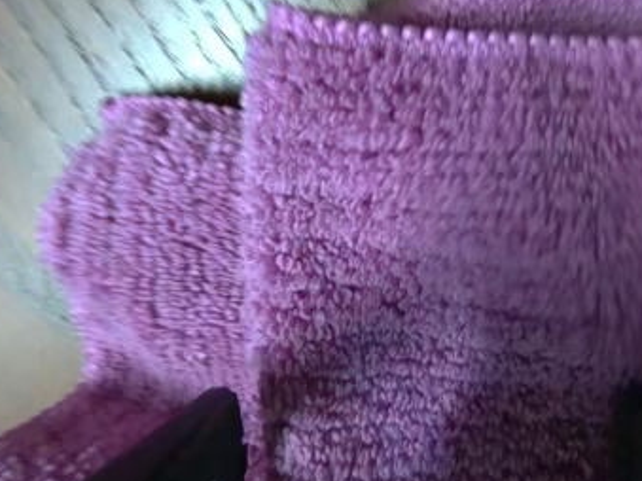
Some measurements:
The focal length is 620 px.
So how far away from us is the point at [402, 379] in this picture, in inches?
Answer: 3.7 inches
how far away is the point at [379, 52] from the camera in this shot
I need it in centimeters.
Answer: 8.5 centimeters
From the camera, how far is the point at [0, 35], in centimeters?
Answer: 12.7 centimeters
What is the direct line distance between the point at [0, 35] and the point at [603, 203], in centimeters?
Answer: 11.6 centimeters
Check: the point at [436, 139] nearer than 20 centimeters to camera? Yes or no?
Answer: yes
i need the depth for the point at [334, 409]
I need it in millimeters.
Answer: 98 millimeters
